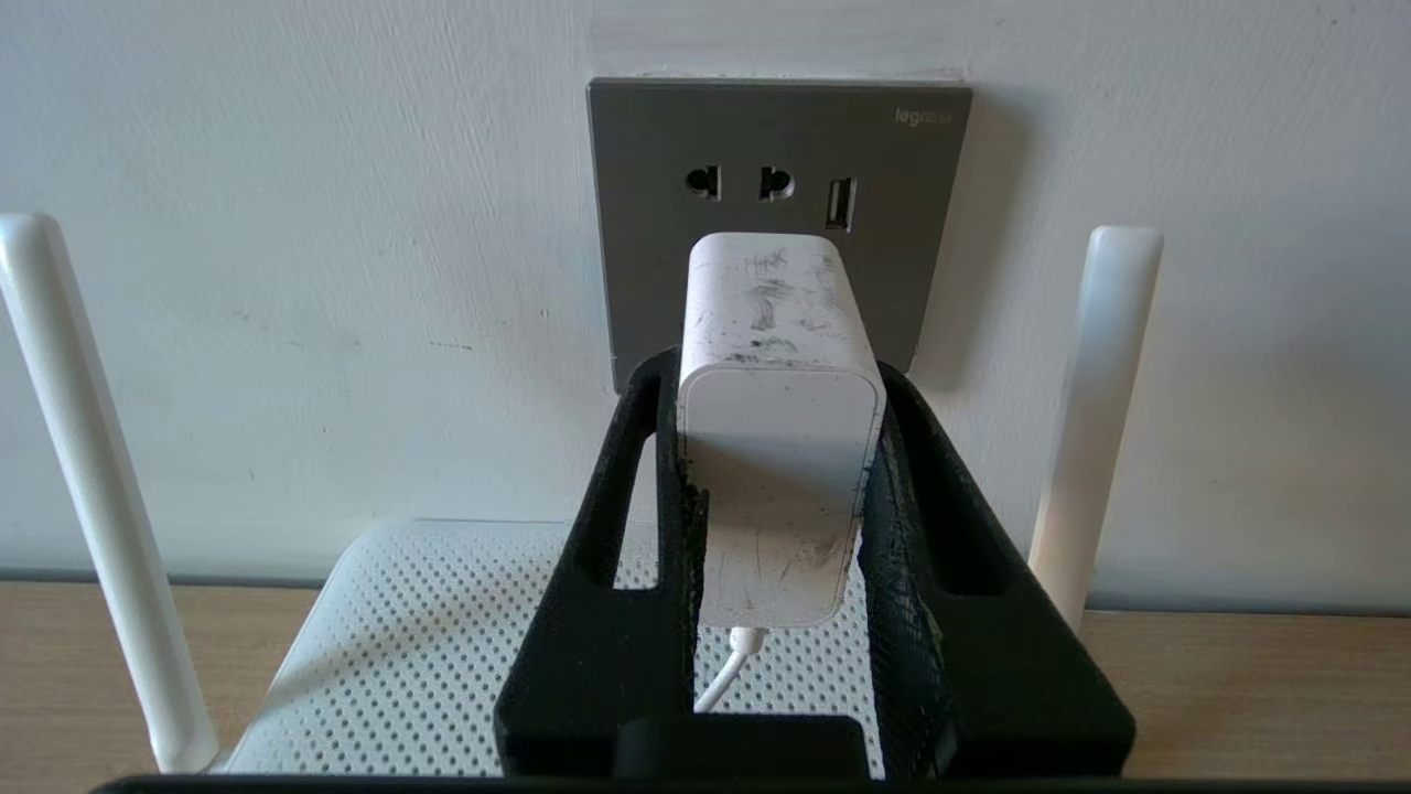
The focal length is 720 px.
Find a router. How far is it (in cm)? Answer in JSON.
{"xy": [440, 629], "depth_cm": 24.0}
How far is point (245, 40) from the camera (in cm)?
17.6
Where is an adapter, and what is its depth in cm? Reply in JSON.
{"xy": [772, 440], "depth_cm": 10.2}
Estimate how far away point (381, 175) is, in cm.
19.5
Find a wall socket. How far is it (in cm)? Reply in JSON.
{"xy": [661, 265], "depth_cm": 19.7}
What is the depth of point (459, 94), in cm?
18.2
